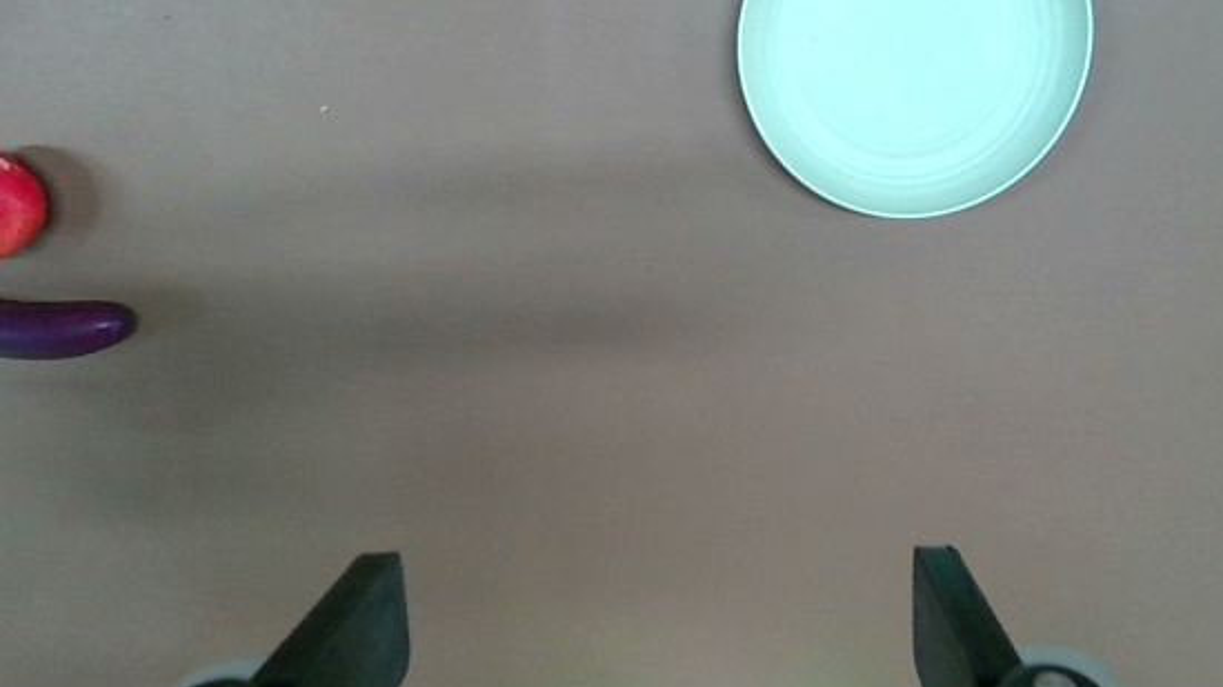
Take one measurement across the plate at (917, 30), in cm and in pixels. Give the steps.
Actual size ≈ 22.4 cm
Opposite edges: (739, 37), (1090, 37)
Size in pixels = 1090 - 739 = 351 px
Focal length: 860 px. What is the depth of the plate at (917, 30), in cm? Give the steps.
Depth = focal length × actual size / size in pixels = 860 × 22.4 / 351 = 54.9 cm
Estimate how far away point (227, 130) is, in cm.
59.9
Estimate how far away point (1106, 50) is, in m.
0.56
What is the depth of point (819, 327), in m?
0.61
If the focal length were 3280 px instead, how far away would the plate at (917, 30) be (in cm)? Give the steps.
Depth = focal length × actual size / size in pixels = 3280 × 22.4 / 351 = 209.3 cm
